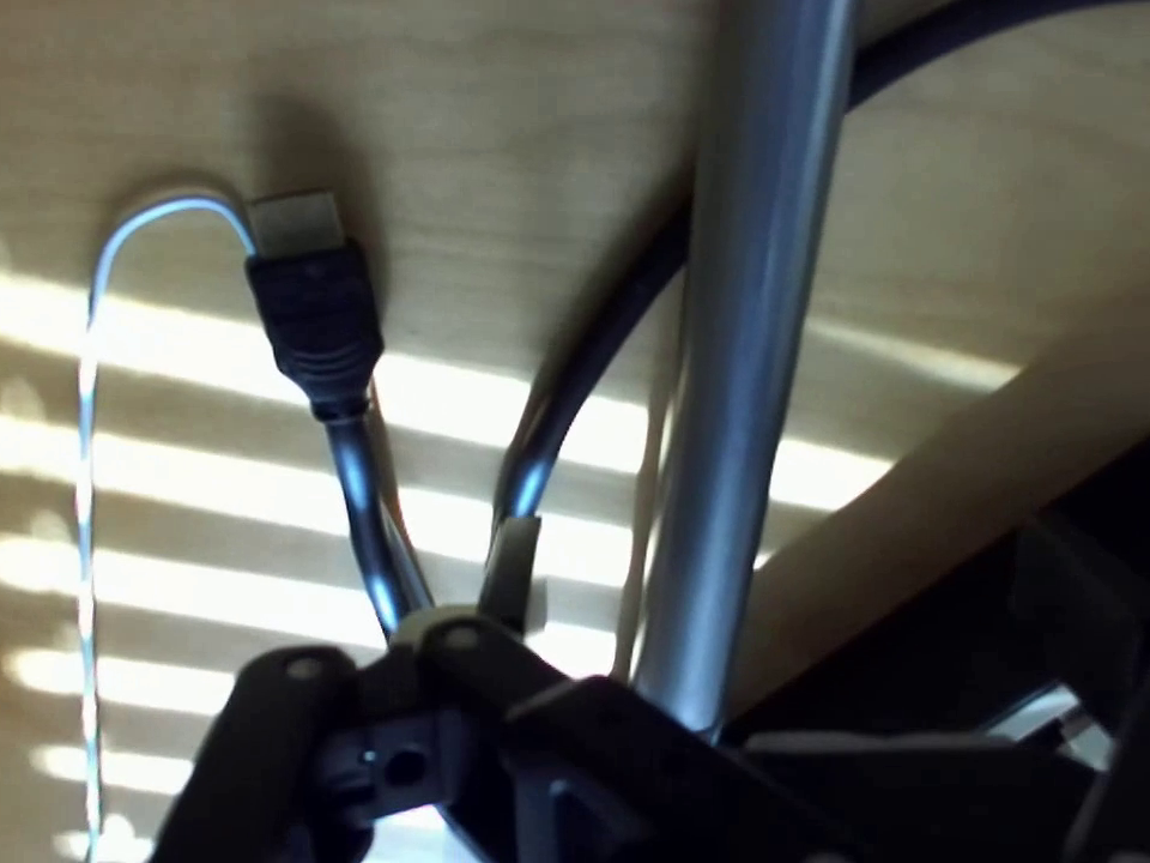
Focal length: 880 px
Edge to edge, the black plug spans 2.0cm.
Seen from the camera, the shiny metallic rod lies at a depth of 13.7cm.
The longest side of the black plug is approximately 4.1cm.
